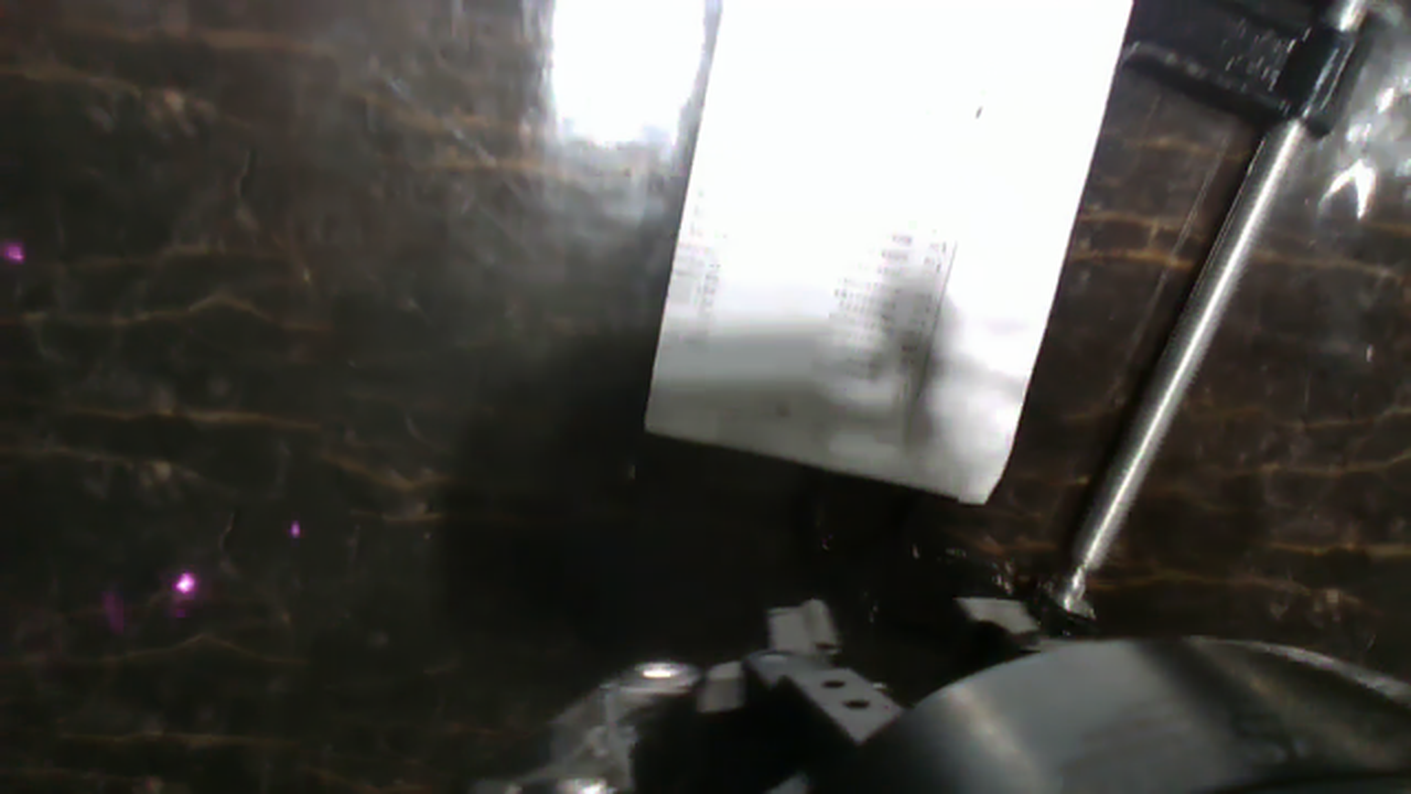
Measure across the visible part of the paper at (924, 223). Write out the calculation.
Physical size ≈ 15.0 cm
Opposite edges: (692, 173), (1063, 254)
Size in the image = √((1063 − 692)² + (254 − 173)²) = 380 px
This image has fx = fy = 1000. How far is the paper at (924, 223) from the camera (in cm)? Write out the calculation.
Distance = focal length × physical size ÷ size in the image = 1000 × 15.0 ÷ 380 = 39.5 cm
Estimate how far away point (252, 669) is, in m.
0.427
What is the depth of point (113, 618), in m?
0.417
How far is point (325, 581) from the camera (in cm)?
42.0
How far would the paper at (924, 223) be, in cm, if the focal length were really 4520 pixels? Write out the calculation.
Distance = focal length × physical size ÷ size in the image = 4520 × 15.0 ÷ 380 = 178.4 cm
